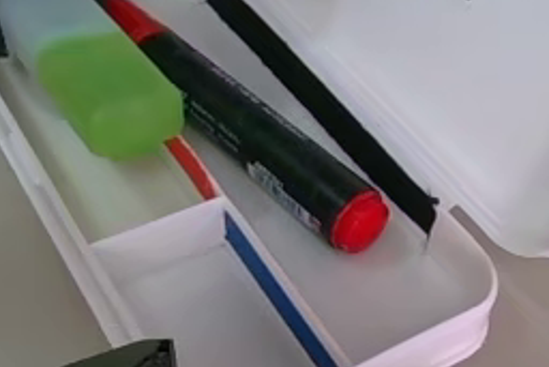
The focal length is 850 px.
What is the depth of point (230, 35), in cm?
28.8
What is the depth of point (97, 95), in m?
0.224
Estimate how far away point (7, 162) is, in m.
0.241
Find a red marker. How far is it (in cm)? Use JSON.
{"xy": [309, 183], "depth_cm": 23.0}
